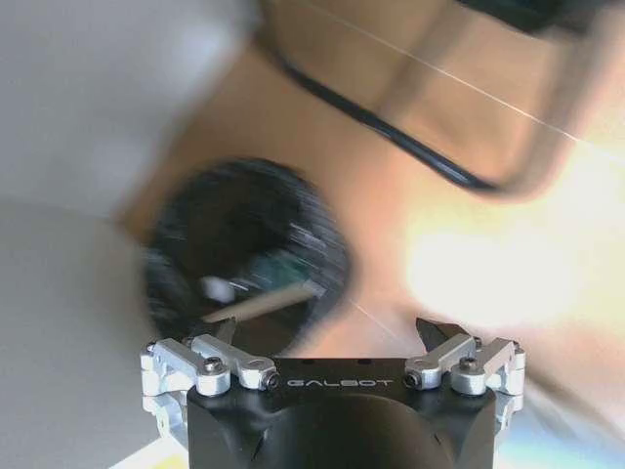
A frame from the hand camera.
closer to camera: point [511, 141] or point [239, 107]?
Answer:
point [511, 141]
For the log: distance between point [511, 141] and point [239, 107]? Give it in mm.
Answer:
About 571 mm apart.
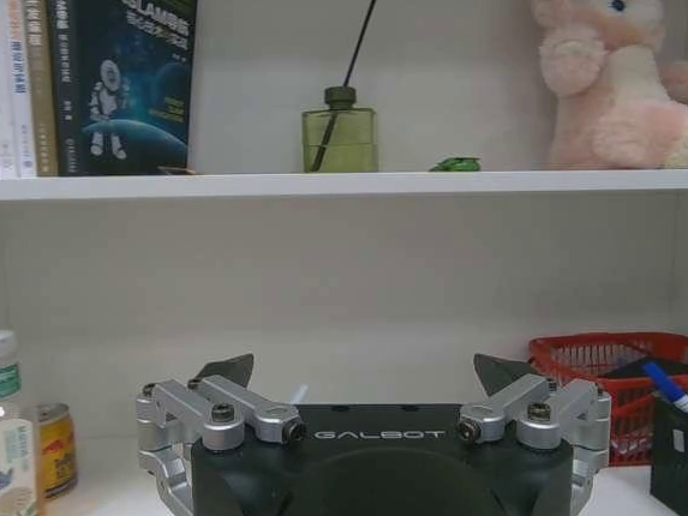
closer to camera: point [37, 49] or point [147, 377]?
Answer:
point [37, 49]
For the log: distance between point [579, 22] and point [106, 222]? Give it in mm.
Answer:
About 645 mm apart.
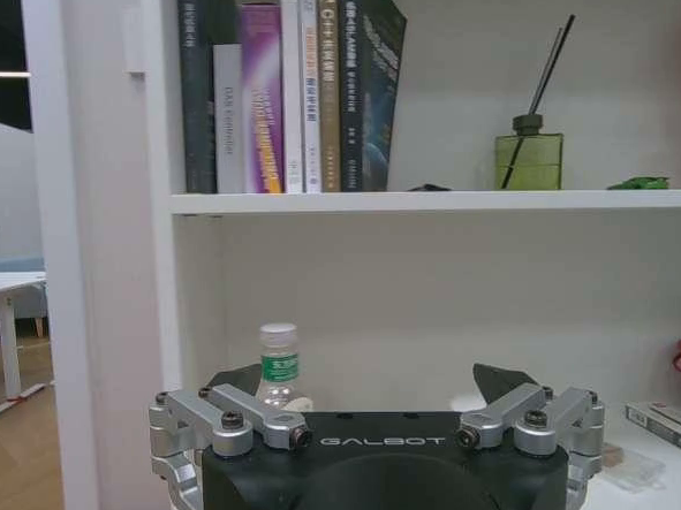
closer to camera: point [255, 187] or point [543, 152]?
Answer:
point [255, 187]
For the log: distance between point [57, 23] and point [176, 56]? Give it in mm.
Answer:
About 309 mm apart.
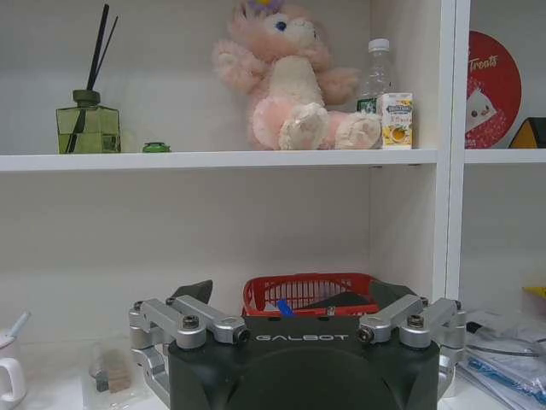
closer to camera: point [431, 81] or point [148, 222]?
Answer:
point [431, 81]
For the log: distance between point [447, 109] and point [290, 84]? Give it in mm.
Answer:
About 219 mm apart.
